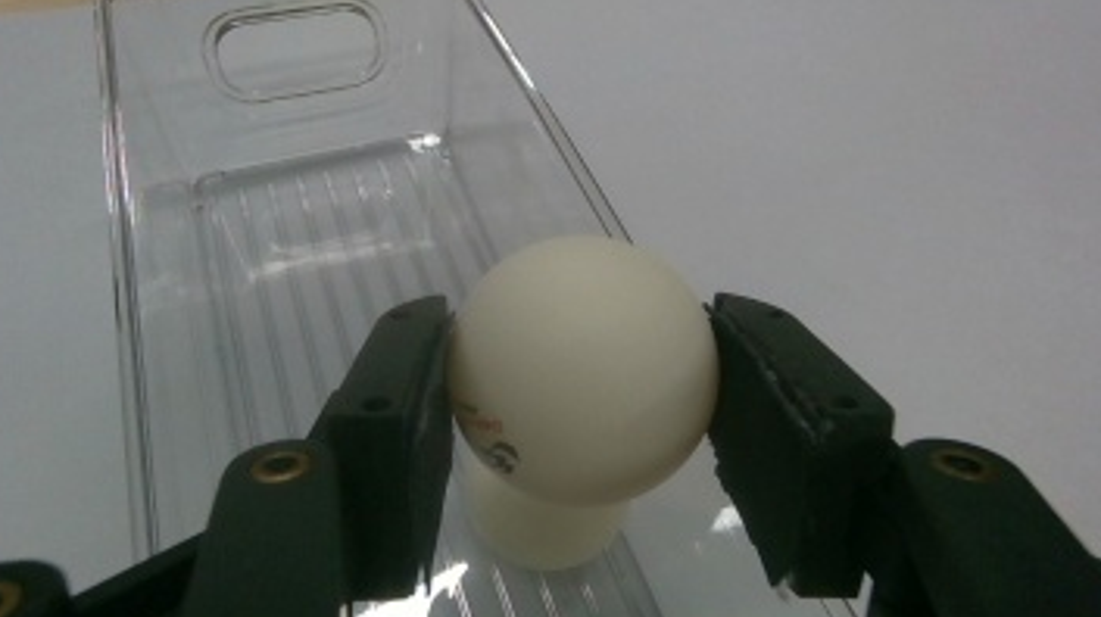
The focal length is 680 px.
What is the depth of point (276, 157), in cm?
24.9
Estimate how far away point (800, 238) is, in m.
0.250
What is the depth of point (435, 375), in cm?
8.6
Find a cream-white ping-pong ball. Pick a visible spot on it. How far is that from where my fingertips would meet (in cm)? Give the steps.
Where the fingertips would meet: at (572, 353), depth: about 11.4 cm
Cream-white ping-pong ball: at (581, 356), depth: about 7.0 cm
Ahead = object depth - fingertip depth = 7.0 - 11.4 = -4.4 cm
Right of the fingertips: about -0.3 cm
Down from the fingertips: about -0.2 cm
Straight-line distance = sqrt(ahead^2 + right^2 + down^2) = sqrt((-4.4)^2 + (-0.3)^2 + (-0.2)^2) = 4.4 cm
